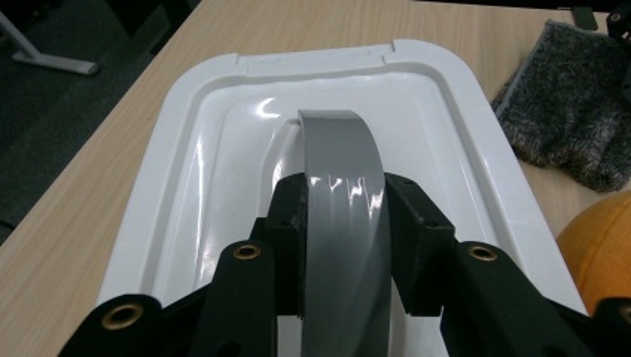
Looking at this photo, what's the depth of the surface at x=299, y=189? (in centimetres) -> 9.5 centimetres
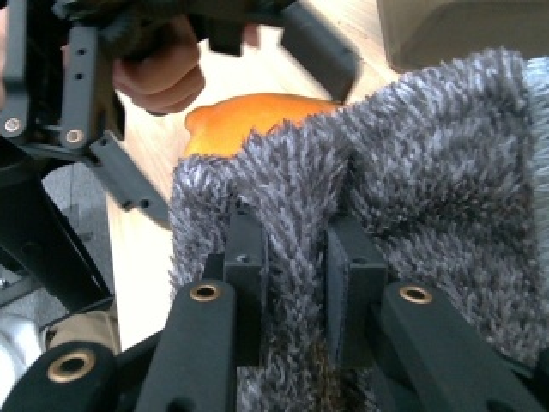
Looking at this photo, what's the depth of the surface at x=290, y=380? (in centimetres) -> 8.4 centimetres
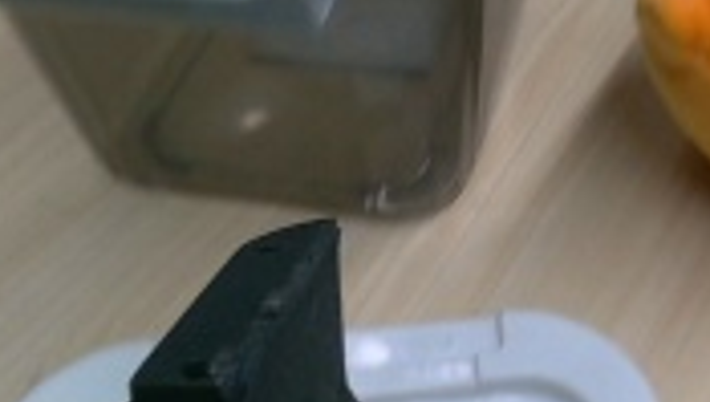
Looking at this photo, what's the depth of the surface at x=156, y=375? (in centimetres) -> 7.2 centimetres
